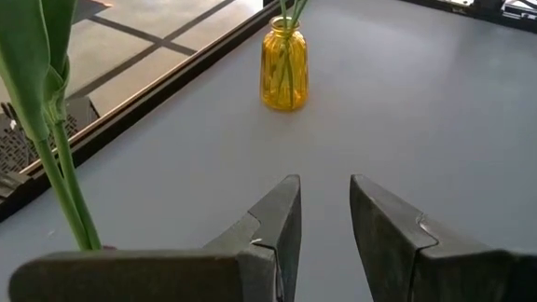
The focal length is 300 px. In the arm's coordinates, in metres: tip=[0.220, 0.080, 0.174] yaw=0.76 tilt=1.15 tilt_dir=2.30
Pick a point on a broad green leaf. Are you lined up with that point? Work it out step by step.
Broad green leaf: at (21, 39)
Spot straight below the gripper: below the image
Error right in the image ≈ -0.098 m
Error up in the image ≈ 0.023 m
Image right, in the arm's axes = (cos(yaw), sin(yaw)) = (cos(0.76), sin(0.76)) = (0.725, 0.689)
Image up, in the arm's axes = (-sin(yaw), cos(yaw)) = (-0.689, 0.725)
Move = error right * image right + error up * image up = -0.098 * (0.725, 0.689) + 0.023 * (-0.689, 0.725) = (-0.087, -0.051) m
Goal = tip + move = (0.220, 0.080) + (-0.087, -0.051) = (0.133, 0.029) m
Length of the move = sqrt((-0.087)^2 + (-0.051)^2) = 0.101 m
Lined up (within 0.02 m)? 0.101 >= 0.02, so no
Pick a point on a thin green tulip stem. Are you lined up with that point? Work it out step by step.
Thin green tulip stem: at (65, 157)
Spot straight below the gripper: below the image
Error right in the image ≈ -0.108 m
Error up in the image ≈ 0.020 m
Image right, in the arm's axes = (cos(yaw), sin(yaw)) = (cos(0.76), sin(0.76)) = (0.725, 0.689)
Image up, in the arm's axes = (-sin(yaw), cos(yaw)) = (-0.689, 0.725)
Move = error right * image right + error up * image up = -0.108 * (0.725, 0.689) + 0.020 * (-0.689, 0.725) = (-0.092, -0.060) m
Goal = tip + move = (0.220, 0.080) + (-0.092, -0.060) = (0.128, 0.020) m
Length of the move = sqrt((-0.092)^2 + (-0.060)^2) = 0.110 m
Lined up (within 0.02 m)? 0.110 >= 0.02, so no
